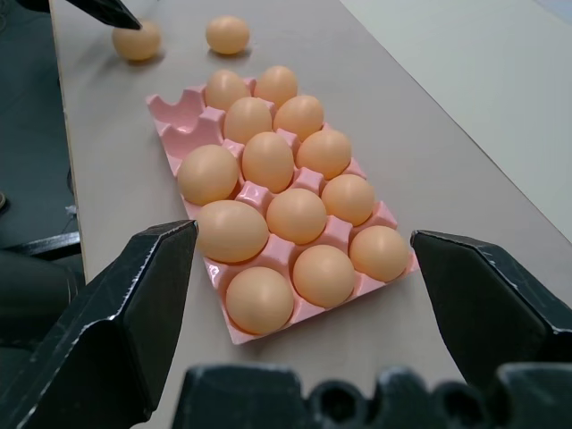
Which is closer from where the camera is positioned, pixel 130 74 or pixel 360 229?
pixel 360 229

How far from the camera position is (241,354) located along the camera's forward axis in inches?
8.89

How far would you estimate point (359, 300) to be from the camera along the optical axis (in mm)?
258

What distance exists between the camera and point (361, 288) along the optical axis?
0.754 feet

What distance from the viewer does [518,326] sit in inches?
2.47

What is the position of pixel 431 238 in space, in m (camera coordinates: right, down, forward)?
(0.040, 0.006, 0.093)

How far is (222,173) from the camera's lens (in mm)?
249

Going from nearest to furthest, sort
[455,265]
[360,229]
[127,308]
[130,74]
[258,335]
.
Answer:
[127,308]
[455,265]
[258,335]
[360,229]
[130,74]

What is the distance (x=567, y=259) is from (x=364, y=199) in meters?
0.200

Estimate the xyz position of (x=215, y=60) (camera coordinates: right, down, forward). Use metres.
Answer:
(-0.079, -0.185, 0.420)

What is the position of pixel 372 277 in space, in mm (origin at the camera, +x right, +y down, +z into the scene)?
(62, 43, 239)

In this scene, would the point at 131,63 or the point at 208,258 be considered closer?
the point at 208,258

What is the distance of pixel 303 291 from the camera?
0.728ft

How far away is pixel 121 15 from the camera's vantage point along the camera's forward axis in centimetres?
35.2

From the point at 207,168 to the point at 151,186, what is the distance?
0.270 feet

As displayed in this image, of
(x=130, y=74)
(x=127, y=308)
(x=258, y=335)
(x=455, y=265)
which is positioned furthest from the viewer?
(x=130, y=74)

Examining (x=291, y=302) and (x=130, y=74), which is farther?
(x=130, y=74)

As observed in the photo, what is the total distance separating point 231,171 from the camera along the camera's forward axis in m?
0.255

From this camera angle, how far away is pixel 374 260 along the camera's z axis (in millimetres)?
237

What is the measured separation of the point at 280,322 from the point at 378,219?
0.110 metres

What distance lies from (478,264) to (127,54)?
41.3cm

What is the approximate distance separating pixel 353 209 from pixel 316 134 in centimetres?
7.5

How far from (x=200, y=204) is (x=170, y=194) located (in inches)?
2.57
